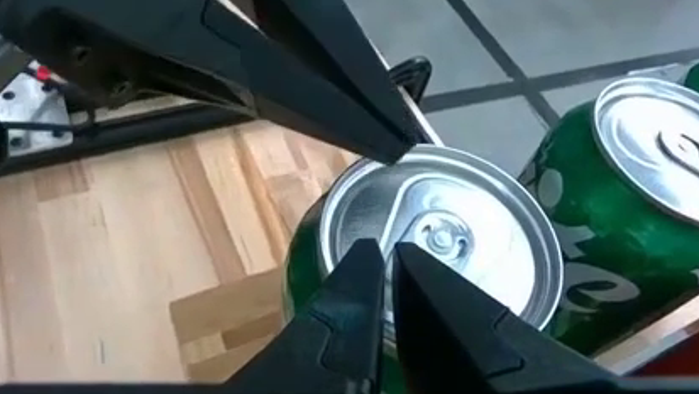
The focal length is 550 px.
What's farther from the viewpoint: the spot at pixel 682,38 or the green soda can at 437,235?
the spot at pixel 682,38
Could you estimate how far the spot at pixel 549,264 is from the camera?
~12cm
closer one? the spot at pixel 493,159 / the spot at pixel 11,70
the spot at pixel 11,70
